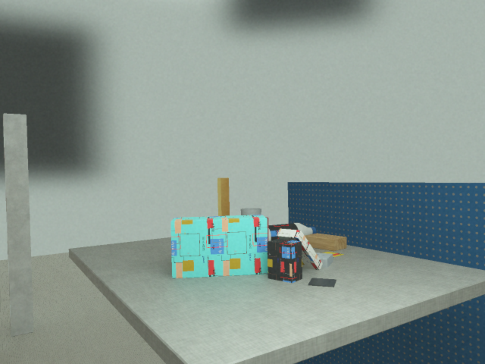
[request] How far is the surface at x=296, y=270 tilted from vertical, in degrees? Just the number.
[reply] 0
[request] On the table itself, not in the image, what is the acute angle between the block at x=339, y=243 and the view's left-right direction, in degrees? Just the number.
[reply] 50
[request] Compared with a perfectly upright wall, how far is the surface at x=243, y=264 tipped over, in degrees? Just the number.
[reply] 0
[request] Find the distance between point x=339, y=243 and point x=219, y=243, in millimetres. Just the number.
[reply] 426
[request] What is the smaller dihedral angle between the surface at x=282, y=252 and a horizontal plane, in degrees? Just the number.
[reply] 90
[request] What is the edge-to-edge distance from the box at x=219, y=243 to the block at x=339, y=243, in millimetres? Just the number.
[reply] 263
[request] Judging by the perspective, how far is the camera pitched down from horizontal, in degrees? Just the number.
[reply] 1
